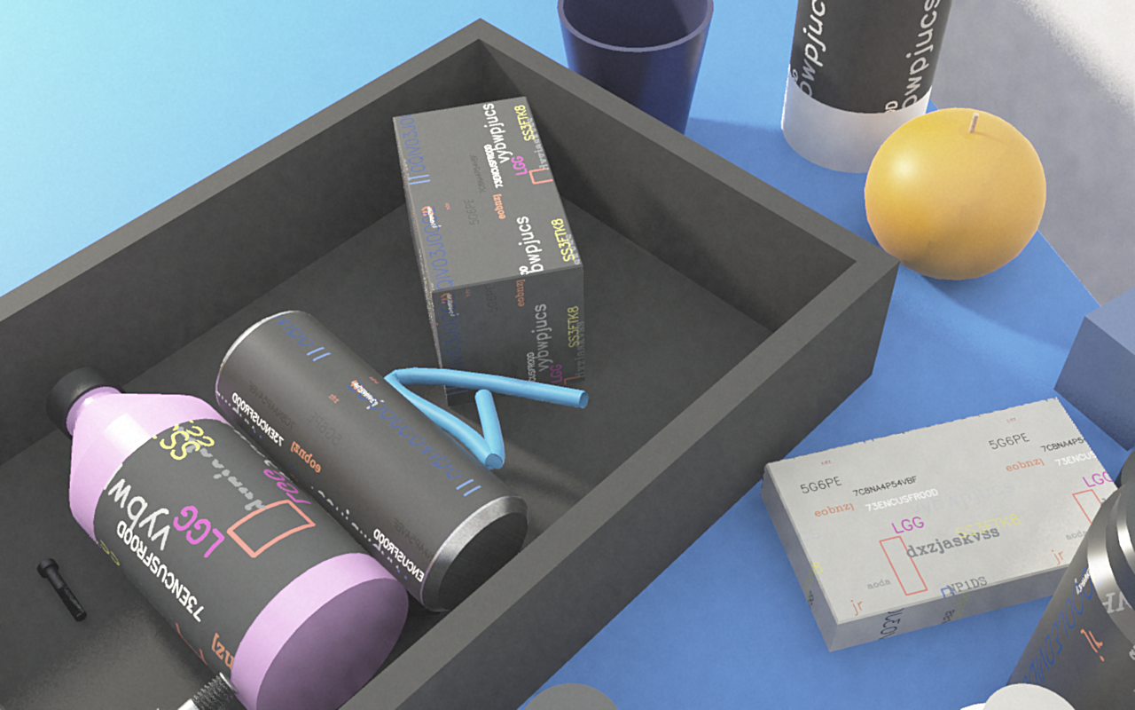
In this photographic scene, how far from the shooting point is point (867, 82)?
63.3cm

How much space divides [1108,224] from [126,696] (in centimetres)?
91.6

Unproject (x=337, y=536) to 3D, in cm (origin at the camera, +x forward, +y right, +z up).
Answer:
(46.1, -8.5, -6.7)

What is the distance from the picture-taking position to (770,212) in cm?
55.1

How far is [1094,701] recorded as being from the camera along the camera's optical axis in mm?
392

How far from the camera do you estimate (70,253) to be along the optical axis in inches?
25.57

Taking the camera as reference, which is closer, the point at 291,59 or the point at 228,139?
the point at 228,139

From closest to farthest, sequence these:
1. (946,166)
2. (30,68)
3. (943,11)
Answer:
(946,166), (943,11), (30,68)

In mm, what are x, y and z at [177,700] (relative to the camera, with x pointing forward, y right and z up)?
(482, -150, -133)

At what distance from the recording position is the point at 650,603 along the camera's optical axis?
0.51 m

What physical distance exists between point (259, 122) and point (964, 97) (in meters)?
0.81

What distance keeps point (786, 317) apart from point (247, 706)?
294mm

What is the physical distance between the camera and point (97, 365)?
567 millimetres

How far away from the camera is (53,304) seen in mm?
531

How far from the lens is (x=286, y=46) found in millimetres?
765

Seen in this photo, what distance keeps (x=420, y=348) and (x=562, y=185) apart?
126 millimetres
